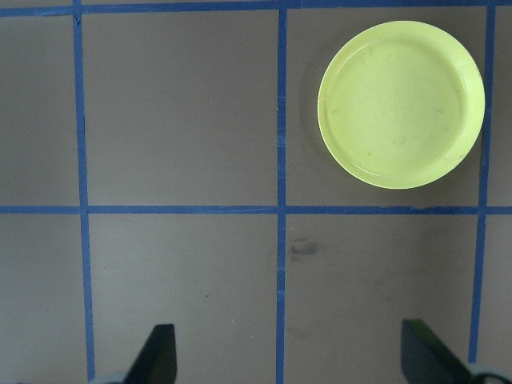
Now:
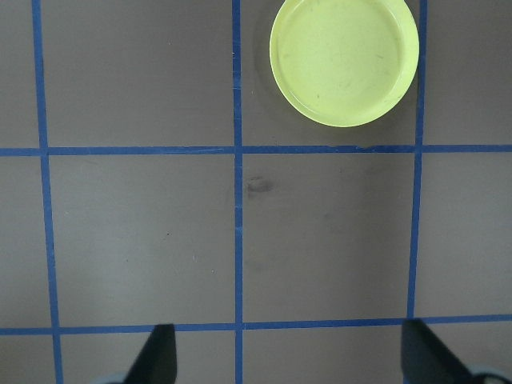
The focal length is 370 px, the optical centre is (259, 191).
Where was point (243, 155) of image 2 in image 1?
[287, 215]
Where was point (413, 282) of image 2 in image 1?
[473, 356]
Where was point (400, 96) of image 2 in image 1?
[463, 155]
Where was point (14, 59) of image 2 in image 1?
[57, 117]
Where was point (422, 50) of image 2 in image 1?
[488, 102]
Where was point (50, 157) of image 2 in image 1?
[90, 215]
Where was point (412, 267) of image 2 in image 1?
[473, 339]
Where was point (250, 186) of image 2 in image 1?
[293, 247]
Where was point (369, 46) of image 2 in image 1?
[427, 100]
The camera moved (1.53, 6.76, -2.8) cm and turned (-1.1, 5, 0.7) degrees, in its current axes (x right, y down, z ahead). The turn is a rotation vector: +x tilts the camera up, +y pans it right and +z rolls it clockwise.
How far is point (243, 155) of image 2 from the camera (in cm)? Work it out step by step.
Same point in image 1: (287, 215)
Lens distortion: small
With the camera's turn undone = (287, 215) rotated by (1.1, -5, -0.7) degrees = (255, 208)
Parallax in y = 208 − 155 = 53 px
Pixels from centre = 208 − 191 = 17 px
Depth = (focal length × move down − pixels from centre × move ahead) / parallax = (370 × 6.76 − 17 × (-2.8)) / 53 = (2501.2 − (-47.6)) / 53 = 2548.8 / 53 = 48.1 cm
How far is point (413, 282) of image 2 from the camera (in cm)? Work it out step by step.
Same point in image 1: (473, 356)
Lens distortion: small
With the camera's turn undone = (473, 356) rotated by (1.1, -5, -0.7) degrees = (432, 338)
Parallax in y = 338 − 282 = 56 px
Pixels from centre = 338 − 191 = 147 px
Depth = (focal length × move down − pixels from centre × move ahead) / parallax = (370 × 6.76 − 147 × (-2.8)) / 56 = (2501.2 − (-411.6)) / 56 = 2912.8 / 56 = 52.0 cm
